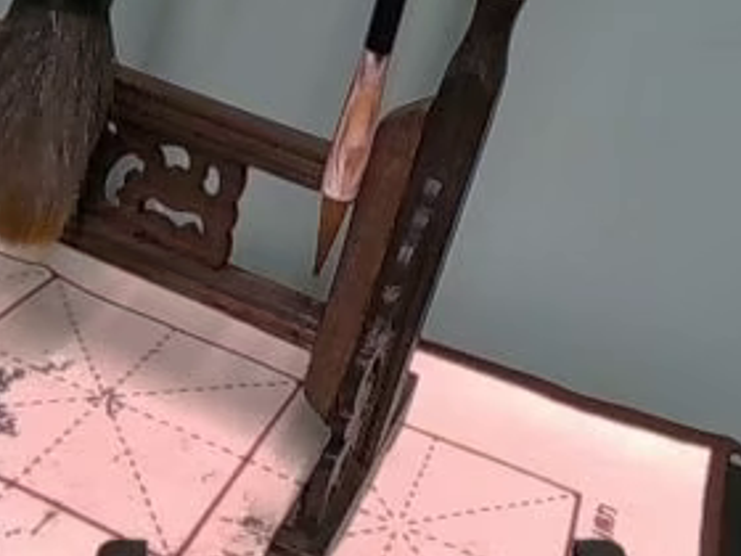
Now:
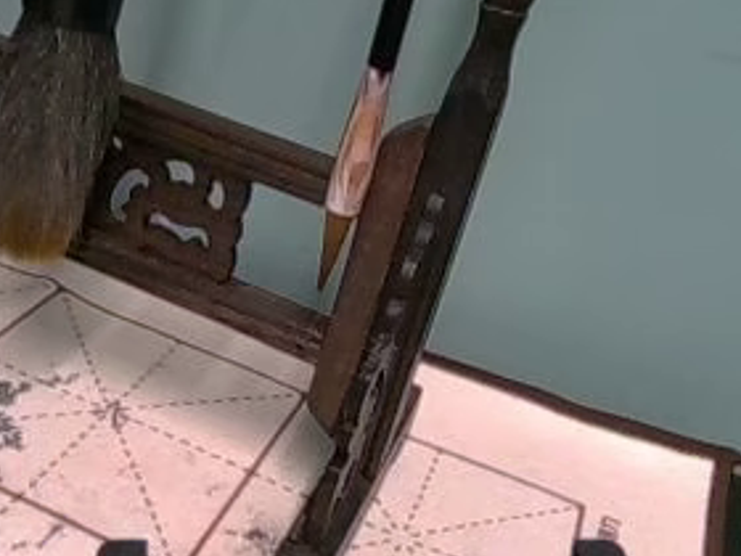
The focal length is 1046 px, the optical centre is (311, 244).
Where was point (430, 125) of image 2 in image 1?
[427, 109]
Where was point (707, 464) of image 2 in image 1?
[704, 453]
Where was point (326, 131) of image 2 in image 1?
[322, 115]
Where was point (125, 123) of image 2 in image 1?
[120, 107]
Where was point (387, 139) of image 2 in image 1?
[384, 122]
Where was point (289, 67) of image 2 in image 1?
[285, 53]
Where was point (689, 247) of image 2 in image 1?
[687, 235]
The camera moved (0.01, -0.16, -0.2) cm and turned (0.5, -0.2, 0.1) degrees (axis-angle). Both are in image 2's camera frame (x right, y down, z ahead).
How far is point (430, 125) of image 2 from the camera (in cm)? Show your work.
In image 1: (427, 109)
Lens distortion: small
With the camera's turn undone = (427, 109) rotated by (-0.5, 0.2, -0.1) degrees = (430, 118)
Shift in y = 118 - 125 = -7 px, too small to triangulate
Estimated depth ~ 25.8 cm
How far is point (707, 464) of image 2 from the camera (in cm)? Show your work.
In image 1: (704, 453)
Lens distortion: small
With the camera's turn undone = (704, 453) rotated by (-0.5, 0.2, -0.1) degrees = (709, 462)
Shift in x = 709 - 707 = 2 px, too small to triangulate
Estimated depth ~ 37.1 cm
